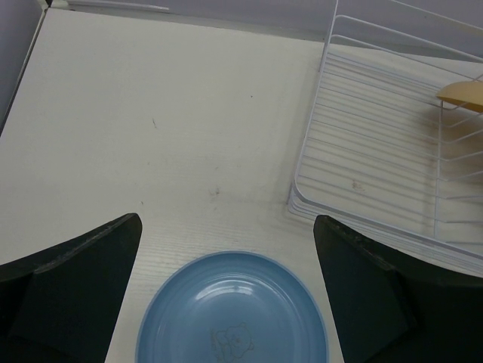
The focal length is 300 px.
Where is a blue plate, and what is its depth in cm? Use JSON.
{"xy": [232, 306], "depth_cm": 33.2}
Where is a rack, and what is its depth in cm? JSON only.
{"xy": [389, 164], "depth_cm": 42.5}
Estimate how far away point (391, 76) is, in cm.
48.7
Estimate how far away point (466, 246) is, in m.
0.39
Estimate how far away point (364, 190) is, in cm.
40.5
